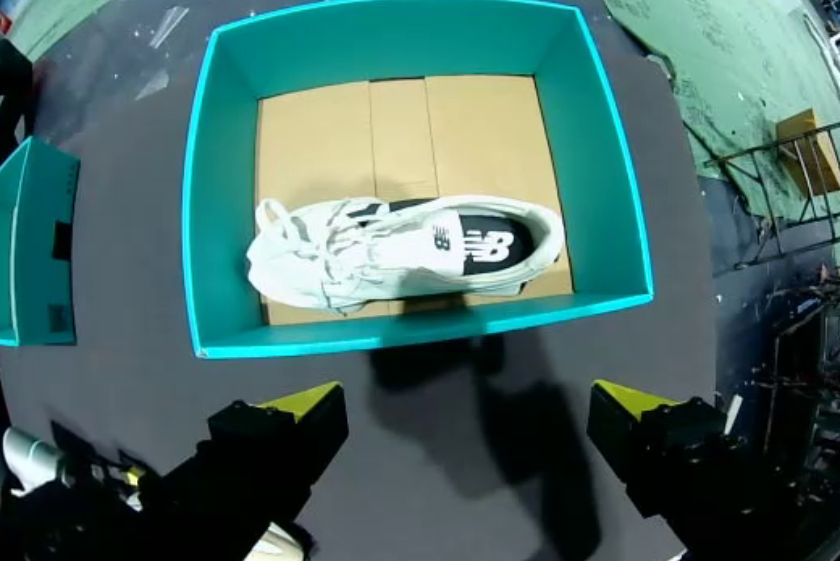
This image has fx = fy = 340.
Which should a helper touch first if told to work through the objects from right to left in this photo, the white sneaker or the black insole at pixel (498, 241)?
the black insole
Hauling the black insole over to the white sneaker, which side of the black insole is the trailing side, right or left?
right
